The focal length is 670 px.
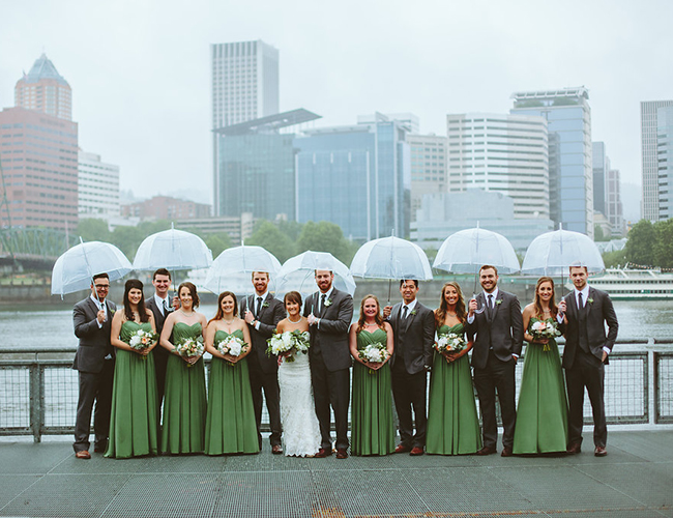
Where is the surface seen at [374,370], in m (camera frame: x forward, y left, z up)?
(6.85, -0.39, -1.14)

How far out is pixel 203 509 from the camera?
17.2 feet

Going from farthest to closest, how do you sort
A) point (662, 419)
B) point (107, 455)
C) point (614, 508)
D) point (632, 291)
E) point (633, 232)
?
point (633, 232) > point (632, 291) > point (662, 419) > point (107, 455) > point (614, 508)

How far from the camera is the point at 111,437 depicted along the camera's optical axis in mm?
6742

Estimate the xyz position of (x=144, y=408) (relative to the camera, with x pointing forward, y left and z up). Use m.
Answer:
(6.80, 1.95, -1.52)

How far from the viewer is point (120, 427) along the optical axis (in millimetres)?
6711

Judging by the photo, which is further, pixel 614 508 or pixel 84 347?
pixel 84 347

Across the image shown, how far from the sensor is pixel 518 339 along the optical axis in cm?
683

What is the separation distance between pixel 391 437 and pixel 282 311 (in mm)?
1737

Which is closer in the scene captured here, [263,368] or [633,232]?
[263,368]

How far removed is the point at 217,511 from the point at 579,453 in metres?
3.84

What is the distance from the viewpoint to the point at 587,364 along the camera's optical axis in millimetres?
6809

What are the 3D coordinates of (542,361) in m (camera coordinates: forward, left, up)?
(6.91, -2.13, -1.05)

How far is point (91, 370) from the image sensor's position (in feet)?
22.5

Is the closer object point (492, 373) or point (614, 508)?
point (614, 508)

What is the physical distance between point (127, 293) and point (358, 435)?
2759 mm

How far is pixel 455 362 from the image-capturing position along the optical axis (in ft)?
22.8

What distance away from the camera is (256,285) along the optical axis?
7.02m

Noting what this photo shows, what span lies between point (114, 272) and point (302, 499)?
11.5 feet

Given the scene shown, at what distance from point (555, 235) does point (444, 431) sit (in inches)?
94.2

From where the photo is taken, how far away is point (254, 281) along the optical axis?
7.02m

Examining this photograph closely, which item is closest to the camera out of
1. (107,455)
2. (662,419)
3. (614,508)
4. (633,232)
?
(614,508)

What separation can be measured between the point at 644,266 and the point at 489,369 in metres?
66.0
